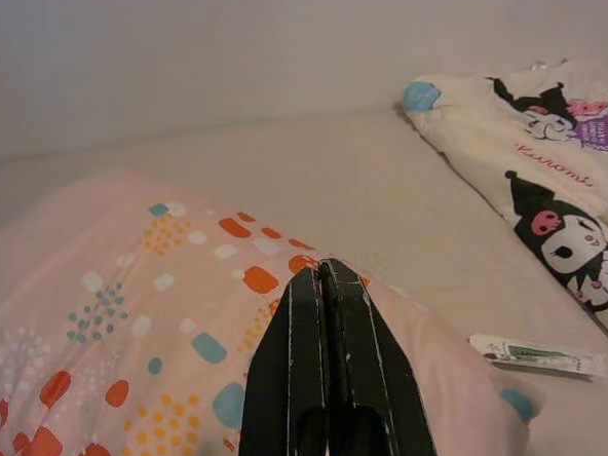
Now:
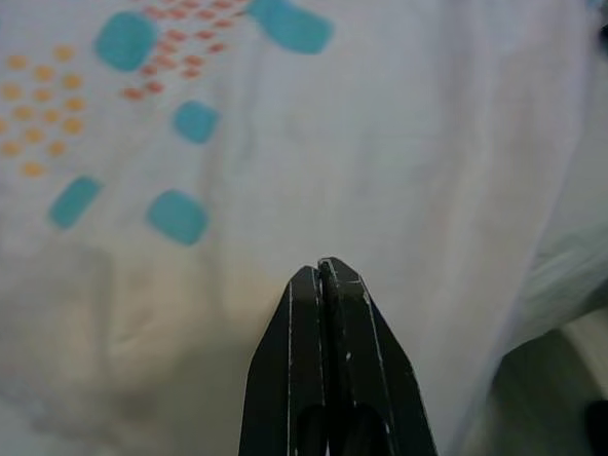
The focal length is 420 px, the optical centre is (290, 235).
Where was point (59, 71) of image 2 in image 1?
[189, 409]
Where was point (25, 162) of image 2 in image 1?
out of view
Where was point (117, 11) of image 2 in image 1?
[233, 380]
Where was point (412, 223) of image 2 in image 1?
out of view
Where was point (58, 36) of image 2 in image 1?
[194, 384]
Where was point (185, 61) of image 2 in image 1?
hidden
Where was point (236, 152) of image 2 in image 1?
out of view
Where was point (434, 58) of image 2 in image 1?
out of view
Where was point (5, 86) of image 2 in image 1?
[155, 408]
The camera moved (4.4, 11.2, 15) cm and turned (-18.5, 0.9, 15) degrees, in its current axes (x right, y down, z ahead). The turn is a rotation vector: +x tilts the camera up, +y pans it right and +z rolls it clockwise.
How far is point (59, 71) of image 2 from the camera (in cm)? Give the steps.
Same point in image 1: (189, 409)
Lens distortion: small
Corrected for the turn = (189, 409) rotated by (18.5, -0.9, -15) degrees = (218, 285)
Disparity in y = 285 - 71 = 214 px
Pixels from centre = 285 - 235 = 50 px
Depth = (focal length · move down - pixels from centre · move ahead) / disparity = (420 · 11.2 - 50 · 15) / 214 = (4704 - 750) / 214 = 3954 / 214 = 18.5 cm
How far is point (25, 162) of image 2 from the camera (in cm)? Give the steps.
Same point in image 1: out of view, so can't triangulate
Estimated depth ≈ 17.6 cm
